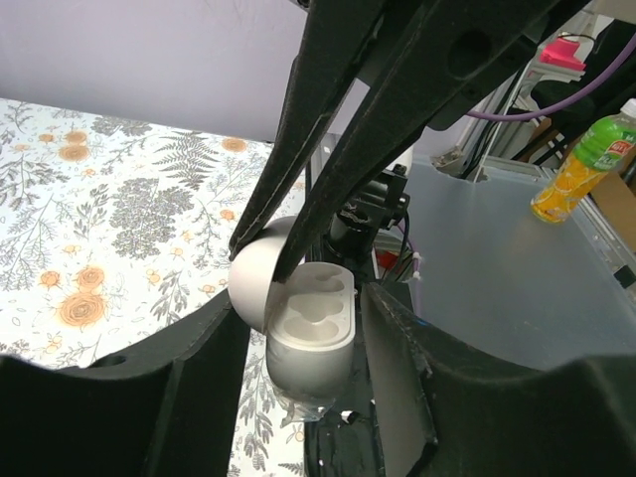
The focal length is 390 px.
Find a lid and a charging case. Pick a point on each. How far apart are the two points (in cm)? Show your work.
Lid: pixel (252, 292), depth: about 9.8 cm
Charging case: pixel (305, 315), depth: about 11.3 cm
Difference in the image plane: about 1.6 cm
Depth difference = 11.3 - 9.8 = 1.5 cm
Distance = sqrt(difference in the image plane^2 + depth difference^2) = sqrt(1.6^2 + 1.5^2) = 2.2 cm
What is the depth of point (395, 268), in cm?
52.4
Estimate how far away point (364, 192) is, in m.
0.426
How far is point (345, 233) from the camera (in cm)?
48.7
